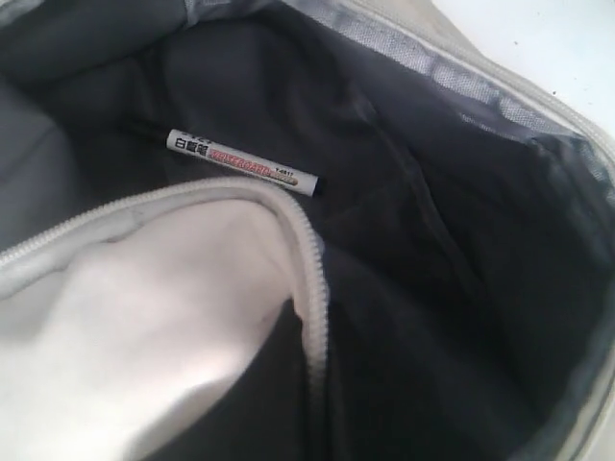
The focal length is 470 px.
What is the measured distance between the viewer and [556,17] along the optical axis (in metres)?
0.333

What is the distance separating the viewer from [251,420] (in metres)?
0.069

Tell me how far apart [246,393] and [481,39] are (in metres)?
0.324

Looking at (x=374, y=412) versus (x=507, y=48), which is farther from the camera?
(x=507, y=48)

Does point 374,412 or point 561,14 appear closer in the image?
point 374,412

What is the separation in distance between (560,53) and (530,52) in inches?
0.76

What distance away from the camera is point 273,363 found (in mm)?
86

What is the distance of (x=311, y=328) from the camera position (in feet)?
0.326

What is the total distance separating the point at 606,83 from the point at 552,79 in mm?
35

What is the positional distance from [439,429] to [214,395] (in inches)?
3.20

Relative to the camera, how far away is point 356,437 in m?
0.064

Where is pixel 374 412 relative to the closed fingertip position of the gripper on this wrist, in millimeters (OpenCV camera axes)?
(9, -2, -49)

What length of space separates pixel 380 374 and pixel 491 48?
1.007 ft

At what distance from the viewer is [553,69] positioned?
32.2cm

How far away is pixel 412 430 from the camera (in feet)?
0.216

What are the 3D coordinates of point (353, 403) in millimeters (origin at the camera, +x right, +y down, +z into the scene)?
(7, 30, 73)

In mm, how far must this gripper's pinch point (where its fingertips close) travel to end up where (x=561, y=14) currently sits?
324

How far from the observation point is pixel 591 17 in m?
0.330

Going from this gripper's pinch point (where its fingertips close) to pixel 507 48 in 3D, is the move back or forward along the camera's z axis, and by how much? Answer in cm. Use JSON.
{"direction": "forward", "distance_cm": 21.0}

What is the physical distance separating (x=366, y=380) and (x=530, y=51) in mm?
317

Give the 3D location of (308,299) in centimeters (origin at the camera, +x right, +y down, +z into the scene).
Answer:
(0.1, 2.1, 10.8)

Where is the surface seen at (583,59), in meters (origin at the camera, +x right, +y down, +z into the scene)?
(0.188, -0.101, 0.323)

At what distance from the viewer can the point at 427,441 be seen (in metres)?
0.063
